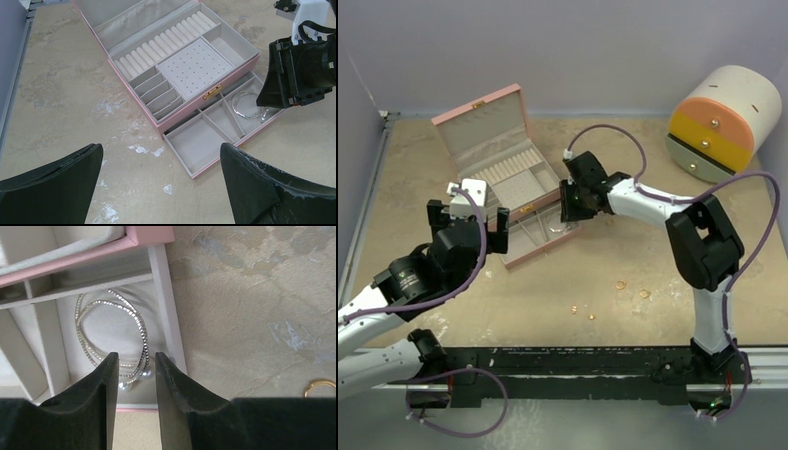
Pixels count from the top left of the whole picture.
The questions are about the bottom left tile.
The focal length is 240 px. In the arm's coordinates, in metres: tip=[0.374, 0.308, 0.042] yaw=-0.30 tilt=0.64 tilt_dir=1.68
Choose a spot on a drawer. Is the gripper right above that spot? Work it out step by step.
Drawer: at (166, 306)
Spot straight below the gripper: (142, 348)
Error right in the picture ≈ 0.018 m
Error up in the picture ≈ 0.035 m
Picture right, in the arm's axes = (cos(yaw), sin(yaw)) = (cos(-0.30), sin(-0.30)) = (0.955, -0.296)
Picture up, in the arm's axes = (-sin(yaw), cos(yaw)) = (0.296, 0.955)
Move = error right · picture right + error up · picture up = 0.018 · (0.955, -0.296) + 0.035 · (0.296, 0.955) = (0.028, 0.028) m
Target = tip + move = (0.374, 0.308) + (0.028, 0.028) = (0.402, 0.336) m
Length of the move = √(0.028² + 0.028²) = 0.040 m
Lined up (within 0.02 m)? 0.040 ≥ 0.02, so no
